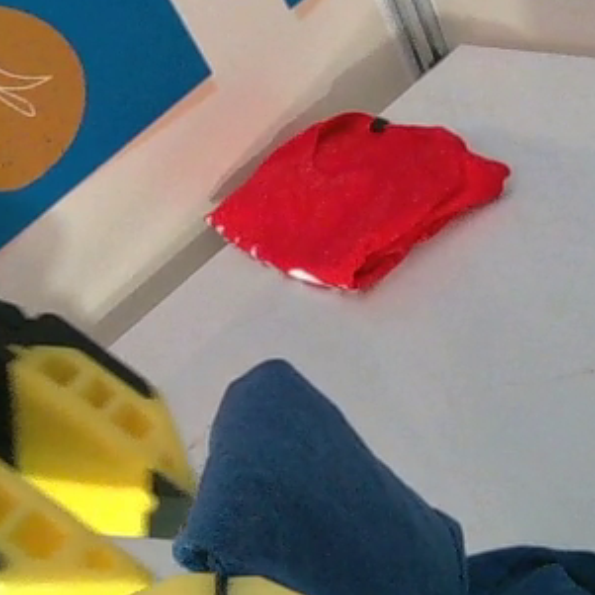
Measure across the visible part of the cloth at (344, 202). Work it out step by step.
Actual size ≈ 19.6 cm
Endpoints: (263, 261), (445, 131)
Size in the image = √((445 − 263)² + (261 − 131)²) = 224 px
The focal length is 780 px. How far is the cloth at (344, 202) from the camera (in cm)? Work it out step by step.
Depth = focal length × actual size / size in the image = 780 × 19.6 / 224 = 68.3 cm
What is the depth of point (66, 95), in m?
0.726
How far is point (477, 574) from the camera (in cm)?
40.8
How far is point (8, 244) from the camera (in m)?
0.754
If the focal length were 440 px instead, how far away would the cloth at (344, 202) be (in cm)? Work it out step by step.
Depth = focal length × actual size / size in the image = 440 × 19.6 / 224 = 38.5 cm
